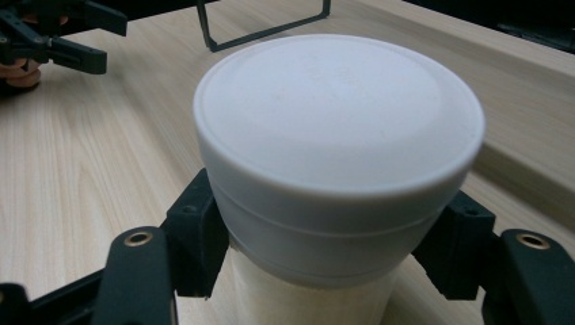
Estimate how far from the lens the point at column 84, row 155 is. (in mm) Estimated at 277 mm.
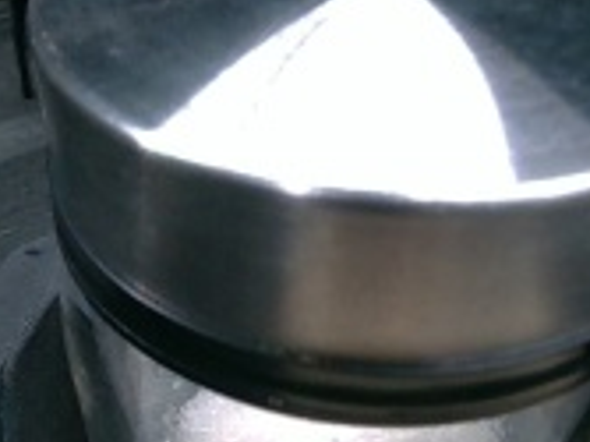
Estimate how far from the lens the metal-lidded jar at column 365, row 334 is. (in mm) Estimated at 55 mm.
